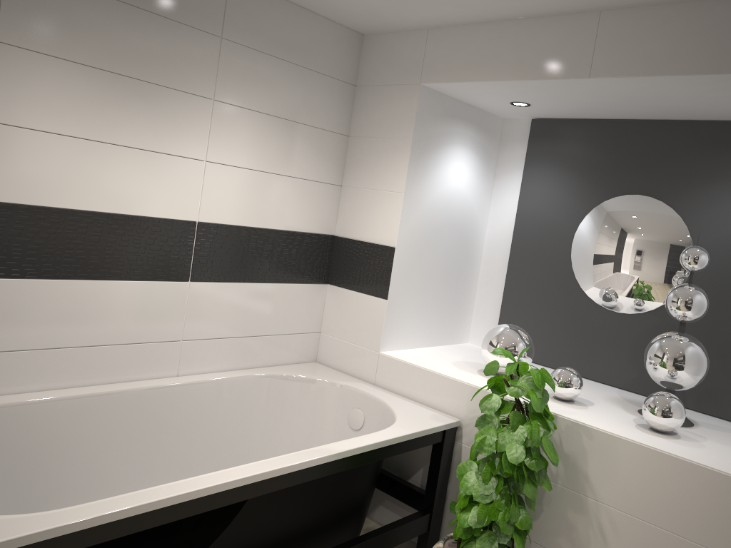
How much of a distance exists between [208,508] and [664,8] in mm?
2426

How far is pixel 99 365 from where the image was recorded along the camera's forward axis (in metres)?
2.67

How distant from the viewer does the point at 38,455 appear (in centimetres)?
243

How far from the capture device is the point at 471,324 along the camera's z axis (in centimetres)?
393

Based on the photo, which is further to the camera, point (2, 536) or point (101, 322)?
point (101, 322)

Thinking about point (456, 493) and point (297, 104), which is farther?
point (297, 104)

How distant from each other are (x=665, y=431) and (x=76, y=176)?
101 inches

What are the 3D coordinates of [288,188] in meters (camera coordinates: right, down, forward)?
(-0.40, -0.33, 3.28)

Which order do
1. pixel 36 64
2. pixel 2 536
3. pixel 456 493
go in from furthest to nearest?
pixel 456 493
pixel 36 64
pixel 2 536

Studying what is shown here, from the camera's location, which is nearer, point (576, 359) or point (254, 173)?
point (254, 173)

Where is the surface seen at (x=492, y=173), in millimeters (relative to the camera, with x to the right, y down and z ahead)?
(774, -487, 3842)

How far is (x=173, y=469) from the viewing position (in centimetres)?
287

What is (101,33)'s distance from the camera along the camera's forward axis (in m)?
2.46

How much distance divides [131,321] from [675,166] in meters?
2.69

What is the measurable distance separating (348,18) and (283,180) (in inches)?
35.3

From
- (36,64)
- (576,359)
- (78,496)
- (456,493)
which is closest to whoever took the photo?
(36,64)

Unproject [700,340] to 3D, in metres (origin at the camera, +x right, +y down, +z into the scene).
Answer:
(1.61, 0.42, 3.04)

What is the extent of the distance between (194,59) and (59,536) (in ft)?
6.40

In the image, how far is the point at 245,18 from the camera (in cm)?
293

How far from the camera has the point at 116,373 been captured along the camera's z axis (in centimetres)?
273

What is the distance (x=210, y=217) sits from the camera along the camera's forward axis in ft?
9.69

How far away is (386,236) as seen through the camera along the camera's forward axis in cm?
331

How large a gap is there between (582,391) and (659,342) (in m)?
0.49
